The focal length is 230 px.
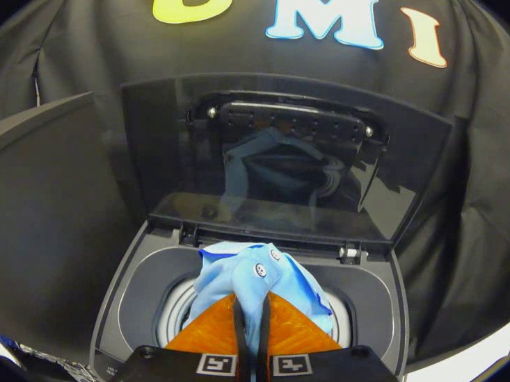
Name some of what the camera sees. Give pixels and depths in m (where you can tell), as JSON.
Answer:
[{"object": "washing machine", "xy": [122, 305], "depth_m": 0.213}, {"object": "blue shirt", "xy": [251, 273]}]

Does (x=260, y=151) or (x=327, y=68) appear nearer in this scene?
(x=260, y=151)

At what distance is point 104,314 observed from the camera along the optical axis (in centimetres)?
19.5

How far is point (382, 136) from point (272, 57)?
55.3cm

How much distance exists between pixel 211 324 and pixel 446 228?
940 mm

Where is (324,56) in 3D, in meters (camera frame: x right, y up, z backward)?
(0.200, 0.458, -0.532)

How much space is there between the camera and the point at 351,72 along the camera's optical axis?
54.5 centimetres

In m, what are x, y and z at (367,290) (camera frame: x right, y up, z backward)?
(0.152, -0.152, -0.253)

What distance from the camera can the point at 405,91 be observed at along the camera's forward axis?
21.21 inches

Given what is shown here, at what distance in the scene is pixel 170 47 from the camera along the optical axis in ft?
1.826

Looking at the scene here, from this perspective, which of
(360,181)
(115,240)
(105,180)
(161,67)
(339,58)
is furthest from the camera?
(161,67)

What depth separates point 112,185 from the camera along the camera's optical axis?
0.303 metres

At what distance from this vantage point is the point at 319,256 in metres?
0.286

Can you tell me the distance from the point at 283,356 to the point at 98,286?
0.335m

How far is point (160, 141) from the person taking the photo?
230 mm

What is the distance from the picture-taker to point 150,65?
58.5 cm

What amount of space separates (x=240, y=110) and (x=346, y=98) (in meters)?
0.095

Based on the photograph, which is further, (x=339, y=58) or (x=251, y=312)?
(x=339, y=58)
